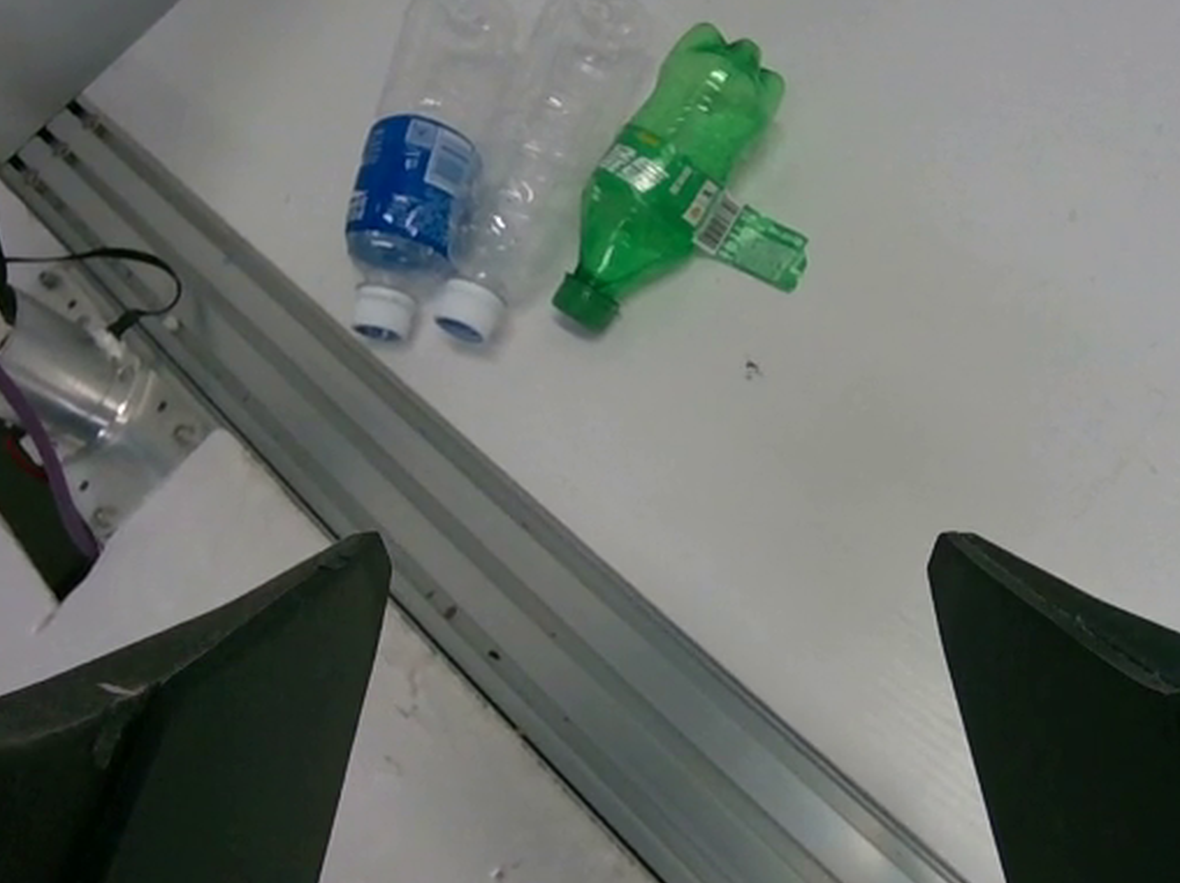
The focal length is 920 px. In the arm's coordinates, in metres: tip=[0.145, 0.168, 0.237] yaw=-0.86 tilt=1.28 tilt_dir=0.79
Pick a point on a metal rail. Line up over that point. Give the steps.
Metal rail: at (777, 854)
Spot straight below the gripper: (819, 716)
Gap right in the picture ≈ -0.021 m
Gap up in the picture ≈ -0.050 m
Picture right, in the arm's axes = (cos(yaw), sin(yaw)) = (cos(-0.86), sin(-0.86)) = (0.652, -0.758)
Picture up, in the arm's axes = (-sin(yaw), cos(yaw)) = (0.758, 0.652)
Move = gap right × picture right + gap up × picture up = -0.021 × (0.652, -0.758) + (-0.050) × (0.758, 0.652) = (-0.052, -0.017) m
Goal = tip + move = (0.145, 0.168) + (-0.052, -0.017) = (0.093, 0.151) m
Distance to move = √((-0.052)² + (-0.017)²) = 0.055 m
Lined up to begin with (within 0.02 m)? 0.055 ≥ 0.02, so no
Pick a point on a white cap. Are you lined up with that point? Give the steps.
White cap: at (467, 309)
Spot straight below the gripper: (819, 716)
Gap right in the picture ≈ -0.151 m
Gap up in the picture ≈ 0.191 m
Picture right, in the arm's axes = (cos(yaw), sin(yaw)) = (cos(-0.86), sin(-0.86)) = (0.652, -0.758)
Picture up, in the arm's axes = (-sin(yaw), cos(yaw)) = (0.758, 0.652)
Move = gap right × picture right + gap up × picture up = -0.151 × (0.652, -0.758) + 0.191 × (0.758, 0.652) = (0.046, 0.239) m
Goal = tip + move = (0.145, 0.168) + (0.046, 0.239) = (0.191, 0.407) m
Distance to move = √(0.046² + 0.239²) = 0.243 m
Lined up (within 0.02 m)? 0.243 ≥ 0.02, so no
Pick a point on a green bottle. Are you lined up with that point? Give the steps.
Green bottle: at (659, 181)
Spot straight below the gripper: (819, 716)
Gap right in the picture ≈ -0.050 m
Gap up in the picture ≈ 0.236 m
Picture right, in the arm's axes = (cos(yaw), sin(yaw)) = (cos(-0.86), sin(-0.86)) = (0.652, -0.758)
Picture up, in the arm's axes = (-sin(yaw), cos(yaw)) = (0.758, 0.652)
Move = gap right × picture right + gap up × picture up = -0.050 × (0.652, -0.758) + 0.236 × (0.758, 0.652) = (0.146, 0.192) m
Goal = tip + move = (0.145, 0.168) + (0.146, 0.192) = (0.291, 0.360) m
Distance to move = √(0.146² + 0.192²) = 0.241 m
Lined up (within 0.02 m)? 0.241 ≥ 0.02, so no
